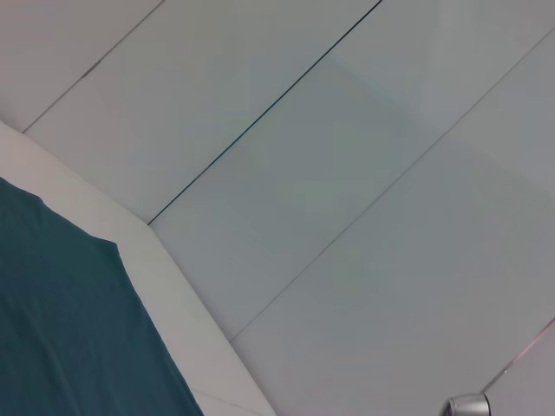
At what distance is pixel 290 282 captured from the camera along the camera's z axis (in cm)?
106.2

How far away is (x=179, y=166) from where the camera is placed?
4.002 feet

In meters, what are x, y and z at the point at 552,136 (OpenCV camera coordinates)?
(0.512, -0.137, 0.975)

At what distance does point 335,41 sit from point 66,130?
2.019ft

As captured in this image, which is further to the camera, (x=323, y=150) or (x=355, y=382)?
(x=323, y=150)

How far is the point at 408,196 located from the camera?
1036mm

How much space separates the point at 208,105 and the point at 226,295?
41.5 centimetres

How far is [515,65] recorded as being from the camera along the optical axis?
106.1 centimetres

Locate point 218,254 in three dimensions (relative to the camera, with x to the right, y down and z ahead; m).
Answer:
(-0.119, 0.094, 1.160)

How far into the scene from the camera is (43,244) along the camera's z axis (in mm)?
641

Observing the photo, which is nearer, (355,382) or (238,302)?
(355,382)

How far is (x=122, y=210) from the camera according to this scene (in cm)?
115.6

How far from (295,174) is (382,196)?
20.6 cm

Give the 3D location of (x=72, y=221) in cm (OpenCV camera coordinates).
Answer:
(-30.4, 1.5, 81.1)

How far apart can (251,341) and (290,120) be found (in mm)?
511

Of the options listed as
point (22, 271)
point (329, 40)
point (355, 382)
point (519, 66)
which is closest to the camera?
point (22, 271)

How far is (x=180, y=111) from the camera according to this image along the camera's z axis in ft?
3.715

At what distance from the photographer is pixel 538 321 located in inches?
33.67

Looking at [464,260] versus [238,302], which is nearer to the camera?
[464,260]

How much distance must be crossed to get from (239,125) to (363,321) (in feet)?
1.799

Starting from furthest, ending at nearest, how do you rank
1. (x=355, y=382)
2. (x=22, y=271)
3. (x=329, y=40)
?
(x=329, y=40), (x=355, y=382), (x=22, y=271)

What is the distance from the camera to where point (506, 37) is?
3.583 ft

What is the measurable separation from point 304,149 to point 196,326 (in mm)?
469
